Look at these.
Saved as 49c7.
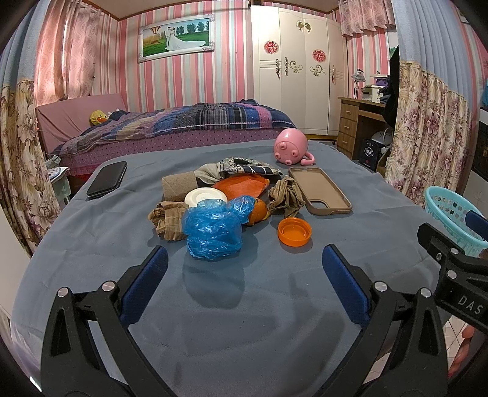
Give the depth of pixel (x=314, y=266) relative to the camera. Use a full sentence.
In this image, the depth of pixel (x=314, y=266) is roughly 0.18 meters.
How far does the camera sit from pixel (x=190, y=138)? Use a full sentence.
In this image, the depth of pixel (x=190, y=138) is roughly 1.22 meters.
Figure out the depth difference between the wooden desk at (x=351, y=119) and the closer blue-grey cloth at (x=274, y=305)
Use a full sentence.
Along the depth axis, the wooden desk at (x=351, y=119) lies beyond the blue-grey cloth at (x=274, y=305) by 1.75 meters.
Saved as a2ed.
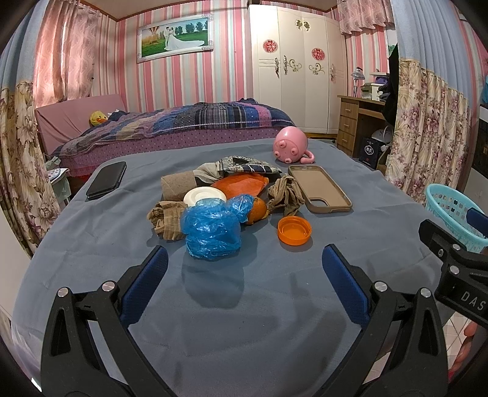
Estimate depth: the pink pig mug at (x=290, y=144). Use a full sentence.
The camera's distance to the pink pig mug at (x=290, y=144) comes out to 0.39 meters.
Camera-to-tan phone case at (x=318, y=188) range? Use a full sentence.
As far as I can tell, the tan phone case at (x=318, y=188) is 0.31 meters from the camera.
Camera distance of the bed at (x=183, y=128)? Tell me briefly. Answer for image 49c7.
The depth of the bed at (x=183, y=128) is 1.19 meters.
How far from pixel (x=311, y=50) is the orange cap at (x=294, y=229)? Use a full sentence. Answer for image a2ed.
Taking depth into account, the orange cap at (x=294, y=229) and pixel (x=311, y=50) are 3.01 meters apart.
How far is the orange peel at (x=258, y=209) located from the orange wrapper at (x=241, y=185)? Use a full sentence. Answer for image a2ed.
The segment joining the orange peel at (x=258, y=209) and the orange wrapper at (x=241, y=185) has a length of 0.07 meters.
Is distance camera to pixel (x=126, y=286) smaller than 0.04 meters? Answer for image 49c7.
no
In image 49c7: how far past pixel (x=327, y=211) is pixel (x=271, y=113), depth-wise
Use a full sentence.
Along the depth axis, pixel (x=271, y=113) lies beyond pixel (x=327, y=211) by 1.01 meters.
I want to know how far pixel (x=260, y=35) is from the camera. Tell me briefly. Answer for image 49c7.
Looking through the camera, pixel (x=260, y=35) is about 1.92 meters away.
